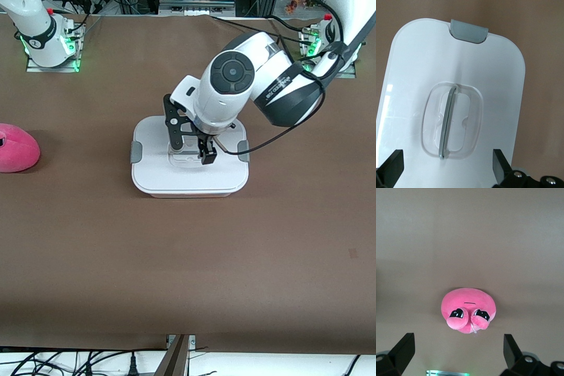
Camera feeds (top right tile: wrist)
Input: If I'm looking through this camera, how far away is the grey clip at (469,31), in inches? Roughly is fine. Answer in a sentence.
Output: The grey clip at (469,31) is at a depth of 10 in.
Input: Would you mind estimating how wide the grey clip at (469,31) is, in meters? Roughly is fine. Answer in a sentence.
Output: Measured across, the grey clip at (469,31) comes to 0.03 m.
